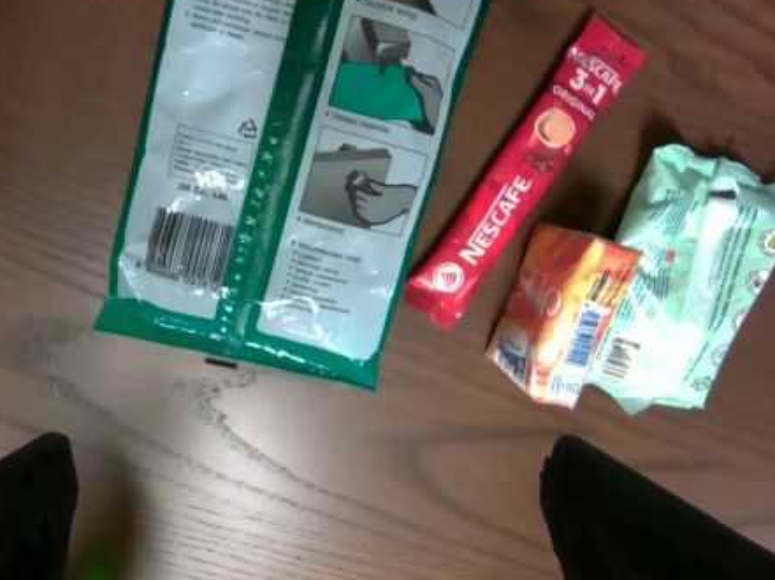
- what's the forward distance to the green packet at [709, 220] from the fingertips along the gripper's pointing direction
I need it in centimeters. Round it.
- 18cm
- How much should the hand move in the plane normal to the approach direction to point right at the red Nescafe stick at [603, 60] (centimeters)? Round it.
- Right by 14cm and up by 4cm
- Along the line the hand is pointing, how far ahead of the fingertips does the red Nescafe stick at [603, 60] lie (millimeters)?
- 201mm
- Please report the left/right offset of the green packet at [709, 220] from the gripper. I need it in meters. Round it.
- Right by 0.19m
